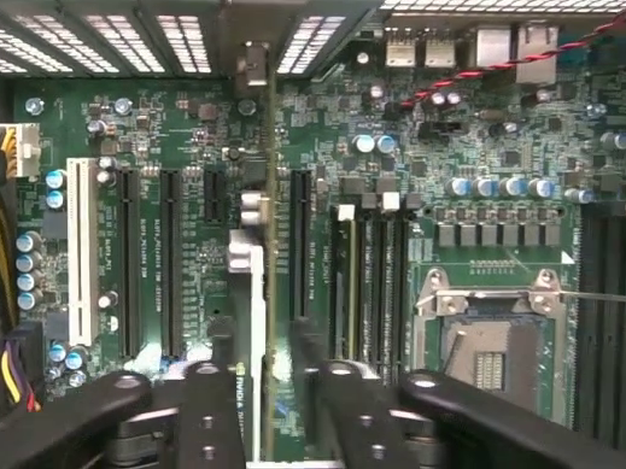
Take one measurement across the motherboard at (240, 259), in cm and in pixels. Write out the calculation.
Real size ≈ 27.3 cm
Edge pixels: (18, 281), (580, 226)
Size in the image = sqrt((580 - 18)^2 + (281 - 226)^2) = 565 px
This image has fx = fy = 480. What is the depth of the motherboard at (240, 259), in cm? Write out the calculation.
Depth = focal length * real size / size in the image = 480 * 27.3 / 565 = 23.2 cm
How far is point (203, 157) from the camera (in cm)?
22.7
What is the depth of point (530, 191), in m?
0.23
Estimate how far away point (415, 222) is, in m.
0.23
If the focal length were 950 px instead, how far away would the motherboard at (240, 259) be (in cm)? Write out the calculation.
Depth = focal length * real size / size in the image = 950 * 27.3 / 565 = 45.9 cm
